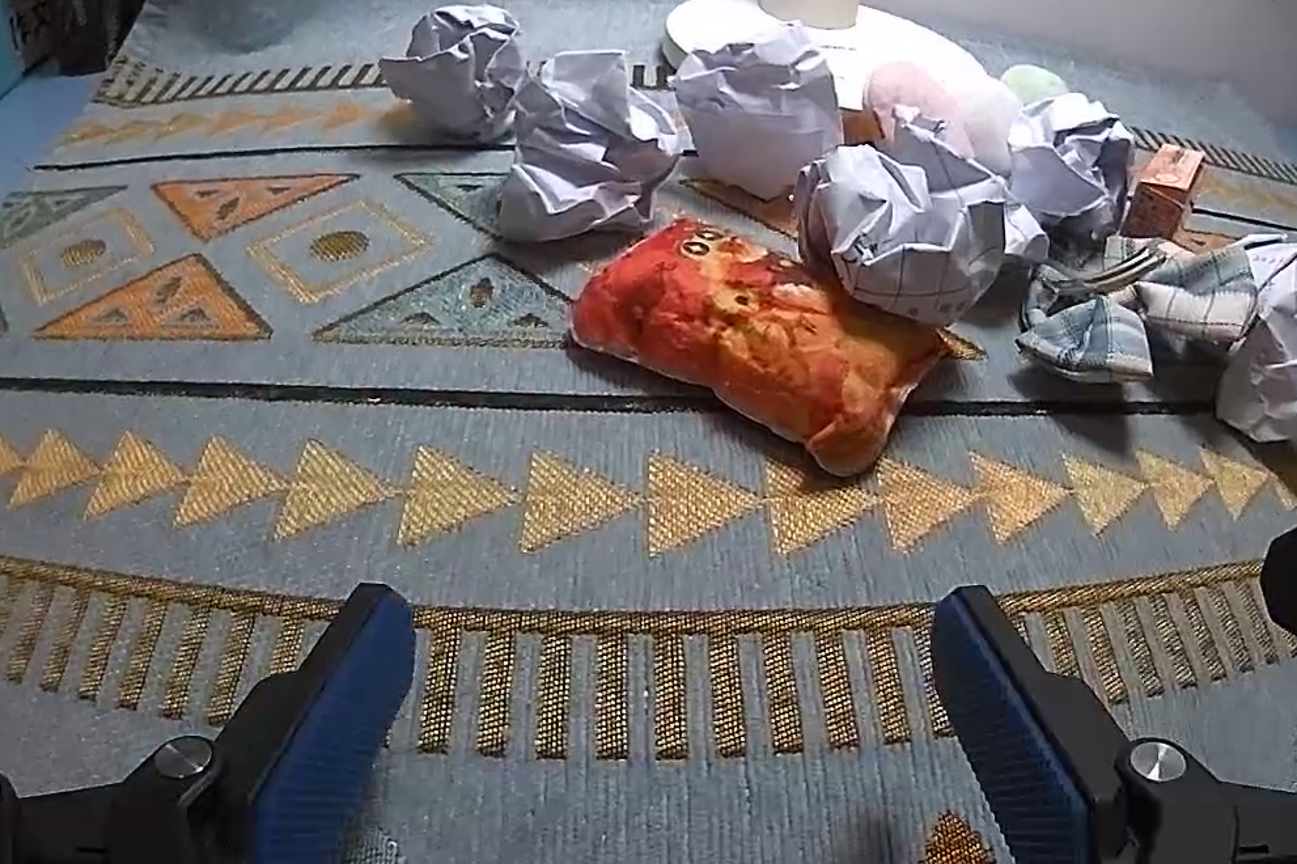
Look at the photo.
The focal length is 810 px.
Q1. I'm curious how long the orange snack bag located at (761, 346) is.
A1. 8.0 centimetres

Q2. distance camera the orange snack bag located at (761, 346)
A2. 18.1 centimetres

